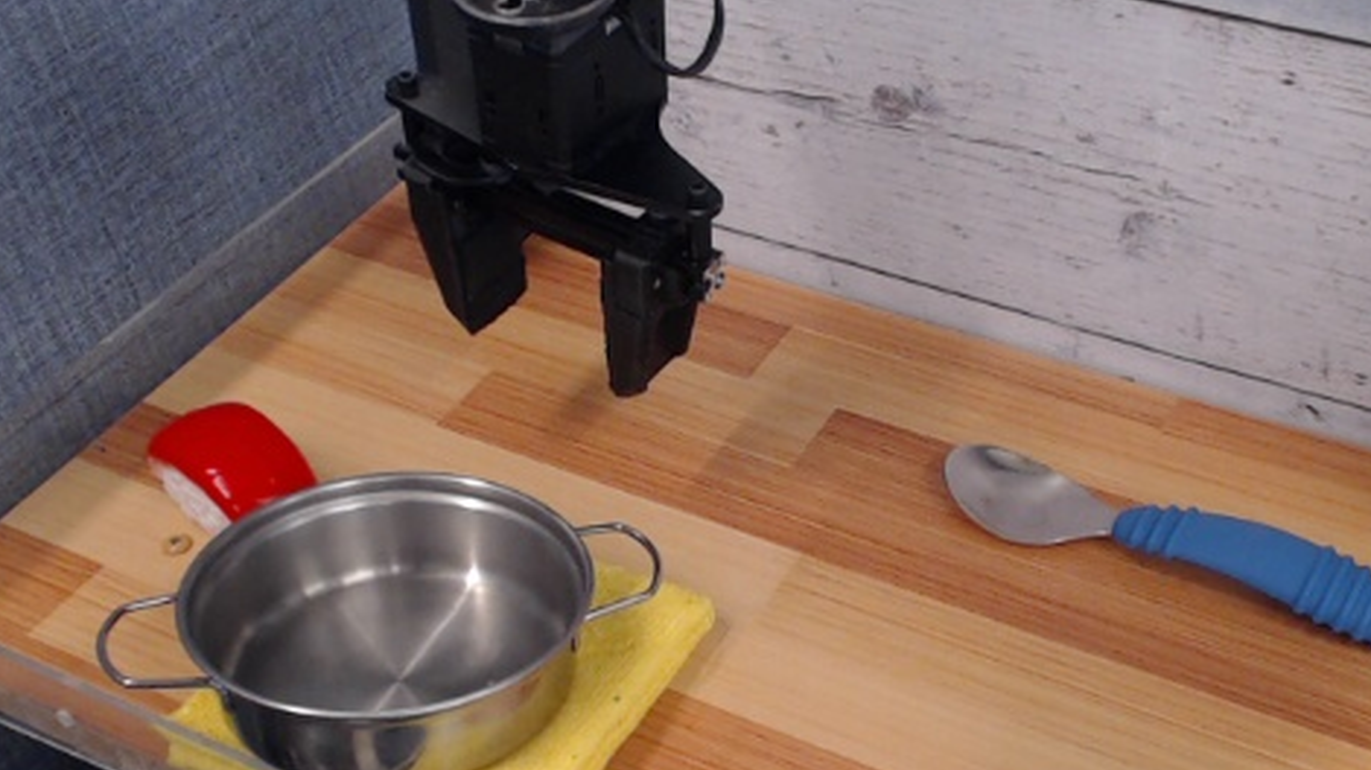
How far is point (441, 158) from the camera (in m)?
0.467
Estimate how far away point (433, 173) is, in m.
0.464
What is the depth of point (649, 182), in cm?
43.9
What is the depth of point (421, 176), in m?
0.465
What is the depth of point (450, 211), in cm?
47.0
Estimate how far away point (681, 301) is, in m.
0.479
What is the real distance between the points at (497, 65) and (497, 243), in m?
0.076
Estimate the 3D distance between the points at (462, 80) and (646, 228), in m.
0.070
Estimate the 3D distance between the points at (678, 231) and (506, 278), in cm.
8.0
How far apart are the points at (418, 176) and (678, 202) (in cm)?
7.9
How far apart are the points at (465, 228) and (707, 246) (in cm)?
7.6
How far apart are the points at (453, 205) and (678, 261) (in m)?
0.068
